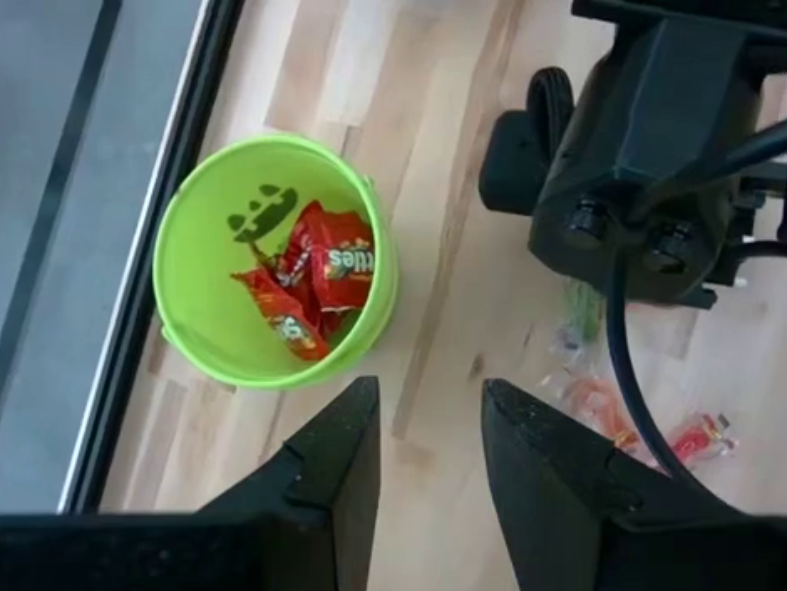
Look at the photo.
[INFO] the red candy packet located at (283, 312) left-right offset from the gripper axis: Left: 2.9 inches.
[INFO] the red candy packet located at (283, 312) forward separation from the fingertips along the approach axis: 8.9 inches.
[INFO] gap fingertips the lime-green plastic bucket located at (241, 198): 11.6 inches.
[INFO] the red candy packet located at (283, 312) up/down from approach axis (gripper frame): Down: 2.6 inches.
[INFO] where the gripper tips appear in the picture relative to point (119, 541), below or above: Above.
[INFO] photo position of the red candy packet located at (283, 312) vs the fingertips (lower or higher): Higher.
